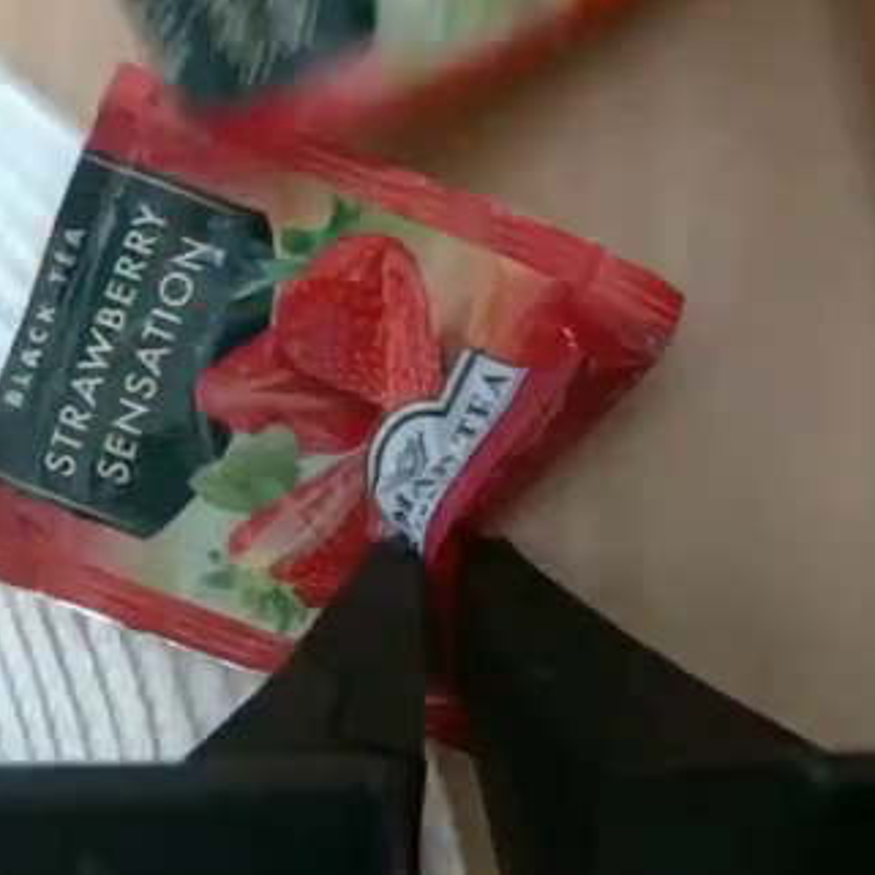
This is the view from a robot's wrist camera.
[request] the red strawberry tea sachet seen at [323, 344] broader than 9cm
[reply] no
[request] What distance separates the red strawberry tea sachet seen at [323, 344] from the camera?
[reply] 10cm.
